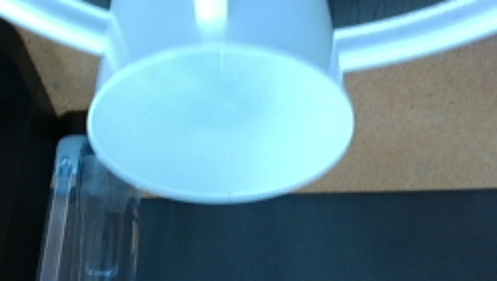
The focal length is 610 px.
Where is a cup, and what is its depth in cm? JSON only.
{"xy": [221, 105], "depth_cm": 21.3}
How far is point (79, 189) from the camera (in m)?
0.609
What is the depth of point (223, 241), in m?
0.759
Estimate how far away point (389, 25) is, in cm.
24.9
